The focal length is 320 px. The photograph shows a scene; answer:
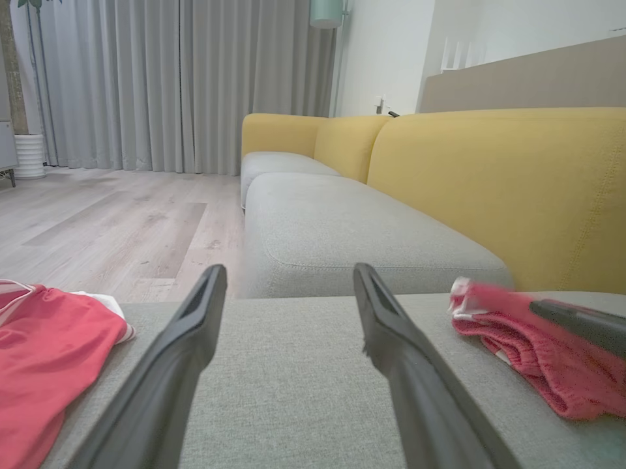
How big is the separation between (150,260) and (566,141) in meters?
1.390

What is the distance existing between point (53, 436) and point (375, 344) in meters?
0.222

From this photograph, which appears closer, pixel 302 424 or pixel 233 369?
pixel 302 424

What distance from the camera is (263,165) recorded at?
1878 mm

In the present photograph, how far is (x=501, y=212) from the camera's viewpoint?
81.8 centimetres

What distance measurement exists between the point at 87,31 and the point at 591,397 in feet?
13.473

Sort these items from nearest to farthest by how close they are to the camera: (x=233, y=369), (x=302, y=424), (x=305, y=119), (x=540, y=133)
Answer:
1. (x=302, y=424)
2. (x=233, y=369)
3. (x=540, y=133)
4. (x=305, y=119)

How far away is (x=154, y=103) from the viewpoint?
10.500 feet

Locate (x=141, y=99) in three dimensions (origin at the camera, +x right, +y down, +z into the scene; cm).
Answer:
(-175.3, -138.6, 316.4)

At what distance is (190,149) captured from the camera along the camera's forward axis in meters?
3.419

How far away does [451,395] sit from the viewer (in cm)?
6.3

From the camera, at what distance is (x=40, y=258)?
1.193 m

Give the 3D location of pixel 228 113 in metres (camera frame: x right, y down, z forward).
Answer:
(-0.908, -1.306, 3.405)

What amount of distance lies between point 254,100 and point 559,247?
10.884 feet

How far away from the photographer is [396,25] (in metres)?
2.101

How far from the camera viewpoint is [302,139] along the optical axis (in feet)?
9.199

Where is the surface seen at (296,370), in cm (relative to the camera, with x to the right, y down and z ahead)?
(-1.4, 11.5, 26.2)

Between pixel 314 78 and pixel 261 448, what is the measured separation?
3.775 metres

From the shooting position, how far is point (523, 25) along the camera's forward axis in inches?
58.55

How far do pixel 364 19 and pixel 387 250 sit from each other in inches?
105.24

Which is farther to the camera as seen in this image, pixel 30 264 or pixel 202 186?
pixel 202 186

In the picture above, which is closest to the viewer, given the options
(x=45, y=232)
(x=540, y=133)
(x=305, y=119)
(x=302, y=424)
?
(x=302, y=424)

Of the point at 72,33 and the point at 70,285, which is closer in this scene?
the point at 70,285
